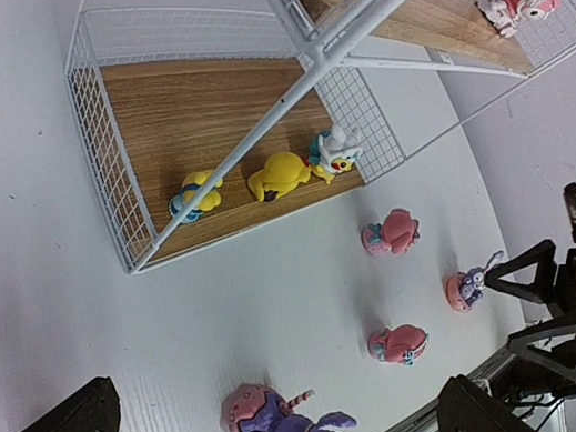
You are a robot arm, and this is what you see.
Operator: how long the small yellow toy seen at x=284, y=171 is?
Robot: I'd say 5.5 cm.
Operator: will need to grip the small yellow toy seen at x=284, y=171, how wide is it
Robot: The small yellow toy seen at x=284, y=171: about 3.4 cm.
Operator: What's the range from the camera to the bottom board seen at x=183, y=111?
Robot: Approximately 34.5 cm.
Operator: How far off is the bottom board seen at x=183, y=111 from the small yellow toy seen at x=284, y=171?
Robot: roughly 11.6 cm
